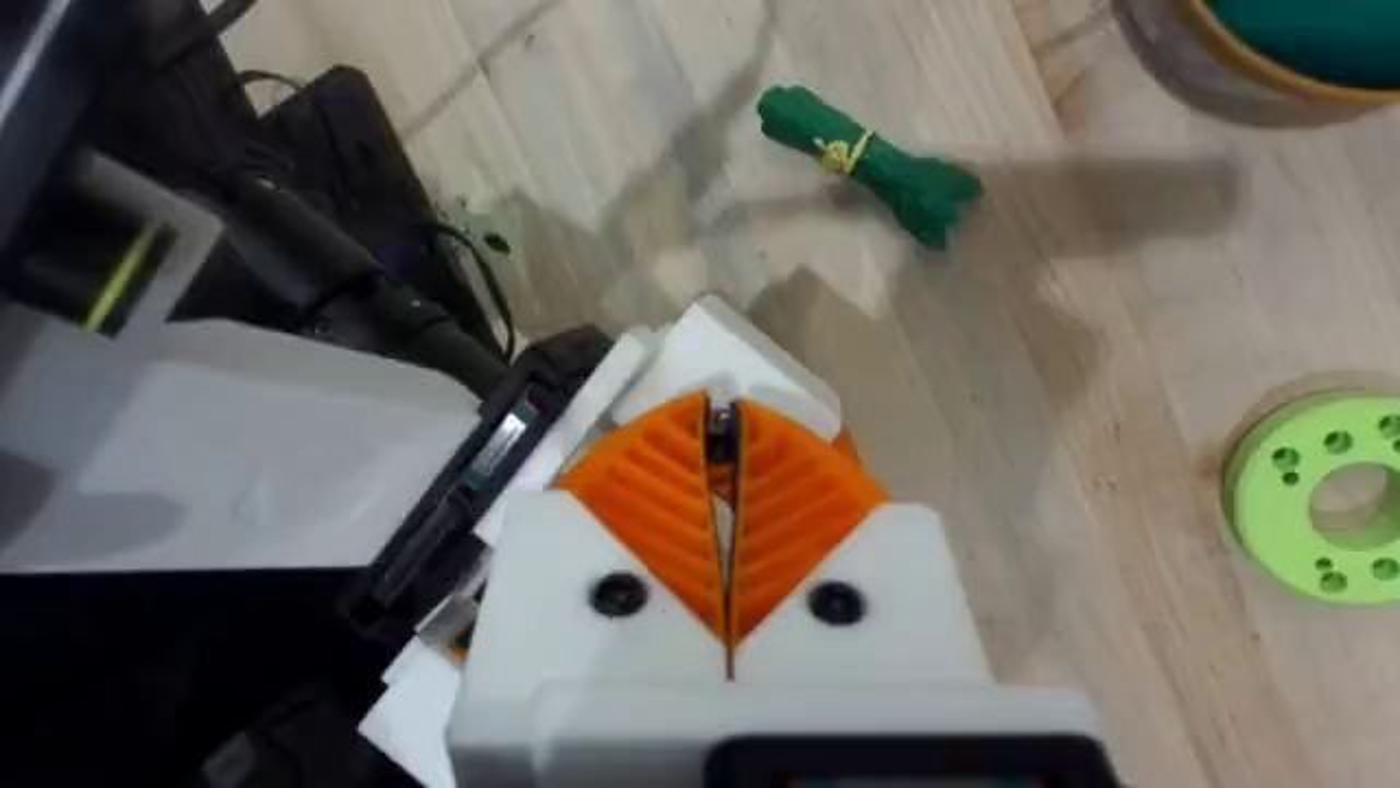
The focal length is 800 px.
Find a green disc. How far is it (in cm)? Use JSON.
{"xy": [1335, 430], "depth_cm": 32.0}
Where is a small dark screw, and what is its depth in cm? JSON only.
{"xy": [620, 592], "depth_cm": 12.6}
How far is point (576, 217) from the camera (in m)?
0.400
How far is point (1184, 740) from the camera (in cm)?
38.3
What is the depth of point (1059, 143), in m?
0.340
